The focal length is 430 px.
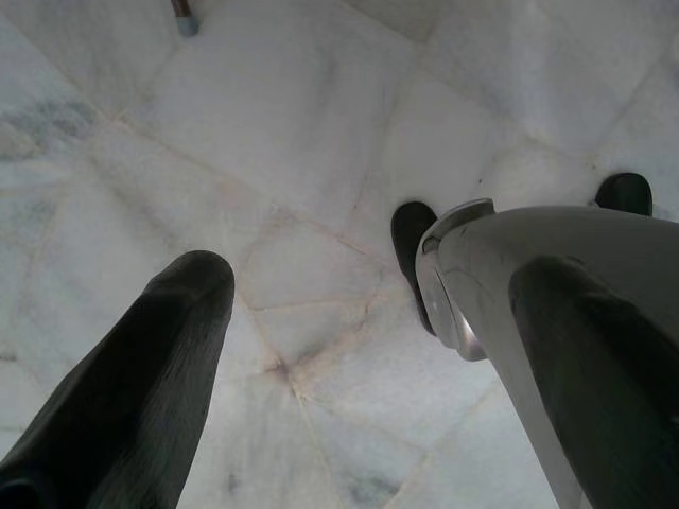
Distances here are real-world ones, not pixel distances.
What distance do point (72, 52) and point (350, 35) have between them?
1.240ft

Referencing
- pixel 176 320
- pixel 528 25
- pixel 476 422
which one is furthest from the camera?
pixel 476 422

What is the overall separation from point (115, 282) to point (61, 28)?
0.353 metres

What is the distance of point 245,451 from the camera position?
2.109ft

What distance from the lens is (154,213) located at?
1.978ft

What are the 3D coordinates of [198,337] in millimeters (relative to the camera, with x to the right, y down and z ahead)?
(-26, 15, 78)

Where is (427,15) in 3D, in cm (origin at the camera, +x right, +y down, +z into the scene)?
(10.8, -30.7, 55.5)

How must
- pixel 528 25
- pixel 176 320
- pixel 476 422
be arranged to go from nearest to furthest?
pixel 176 320 → pixel 528 25 → pixel 476 422

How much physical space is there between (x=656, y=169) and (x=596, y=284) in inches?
24.07

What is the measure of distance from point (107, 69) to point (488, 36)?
0.511 m

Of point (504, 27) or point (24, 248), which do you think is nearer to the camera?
point (504, 27)

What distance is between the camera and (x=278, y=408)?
0.631 metres

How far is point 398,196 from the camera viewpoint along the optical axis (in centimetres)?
58.2

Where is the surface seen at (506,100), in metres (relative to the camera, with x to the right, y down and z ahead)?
(0.213, -0.200, 0.562)

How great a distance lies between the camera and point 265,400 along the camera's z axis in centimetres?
63.1

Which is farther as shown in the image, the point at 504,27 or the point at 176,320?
the point at 504,27

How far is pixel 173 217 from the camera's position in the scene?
0.603 meters

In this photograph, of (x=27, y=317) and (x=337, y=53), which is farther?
(x=27, y=317)

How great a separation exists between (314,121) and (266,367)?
1.153ft

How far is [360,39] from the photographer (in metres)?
0.562

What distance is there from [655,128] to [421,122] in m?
0.300

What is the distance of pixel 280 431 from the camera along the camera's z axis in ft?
2.083

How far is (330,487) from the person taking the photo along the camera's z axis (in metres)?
0.639
